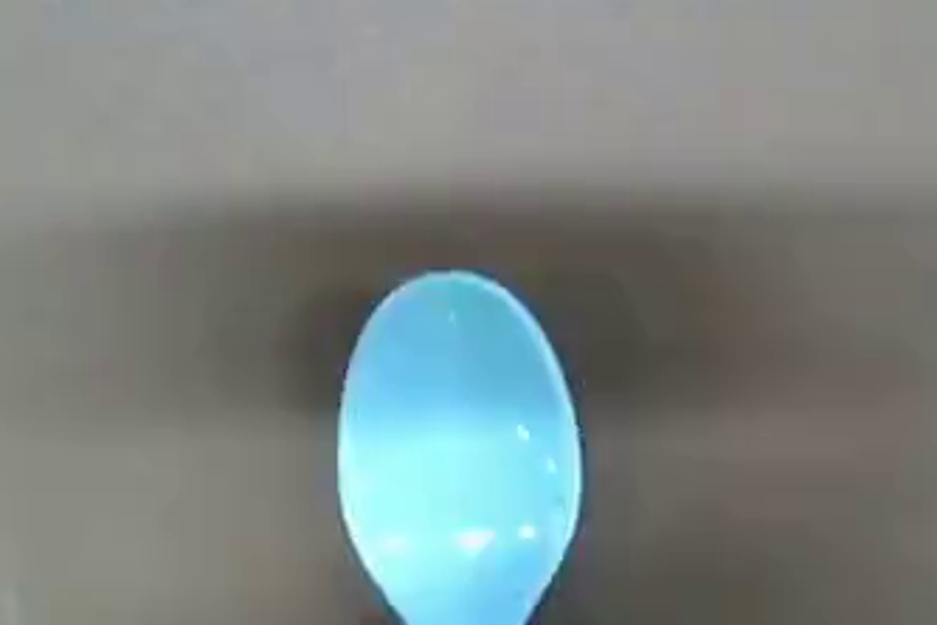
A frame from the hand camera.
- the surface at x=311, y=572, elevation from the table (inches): 0
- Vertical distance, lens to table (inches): 6
